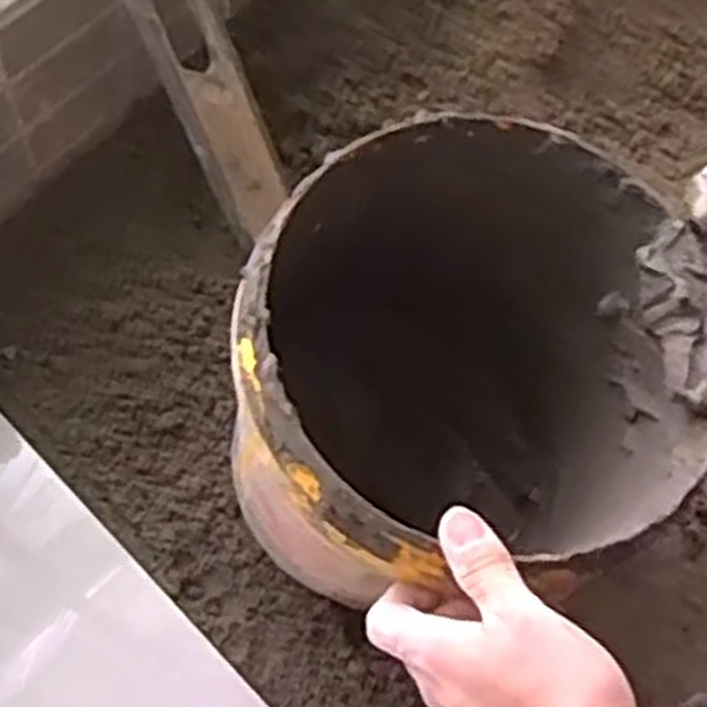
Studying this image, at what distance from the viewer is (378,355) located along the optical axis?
703mm

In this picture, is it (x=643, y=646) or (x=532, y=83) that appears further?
(x=532, y=83)

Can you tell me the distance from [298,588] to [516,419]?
18.3 centimetres

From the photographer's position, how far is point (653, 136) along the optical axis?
33.88 inches

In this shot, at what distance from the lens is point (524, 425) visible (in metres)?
0.703

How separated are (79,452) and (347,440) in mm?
191

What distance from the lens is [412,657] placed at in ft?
1.470

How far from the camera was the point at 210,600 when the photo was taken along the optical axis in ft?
2.224

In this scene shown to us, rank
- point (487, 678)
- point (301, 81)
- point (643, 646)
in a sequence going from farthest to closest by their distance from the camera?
point (301, 81)
point (643, 646)
point (487, 678)

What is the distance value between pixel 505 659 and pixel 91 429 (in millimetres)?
401

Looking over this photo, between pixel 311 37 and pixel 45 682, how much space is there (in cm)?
52.3

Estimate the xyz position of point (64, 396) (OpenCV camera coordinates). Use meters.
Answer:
(-0.211, 0.032, 0.728)

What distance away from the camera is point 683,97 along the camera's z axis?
877 millimetres

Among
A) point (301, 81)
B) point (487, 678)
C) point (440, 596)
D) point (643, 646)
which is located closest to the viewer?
point (487, 678)

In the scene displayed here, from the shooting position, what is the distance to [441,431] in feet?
2.330

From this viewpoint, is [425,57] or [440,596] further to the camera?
[425,57]

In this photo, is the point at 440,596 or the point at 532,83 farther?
the point at 532,83

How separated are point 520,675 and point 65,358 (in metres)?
0.450

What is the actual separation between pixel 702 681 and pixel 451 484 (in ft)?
0.707

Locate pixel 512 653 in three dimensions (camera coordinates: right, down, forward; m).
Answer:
(0.061, 0.119, 0.411)

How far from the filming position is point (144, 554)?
2.243 ft

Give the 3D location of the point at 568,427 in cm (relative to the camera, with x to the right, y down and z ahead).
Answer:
(13.7, 5.0, 69.7)

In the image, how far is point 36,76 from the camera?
0.700m
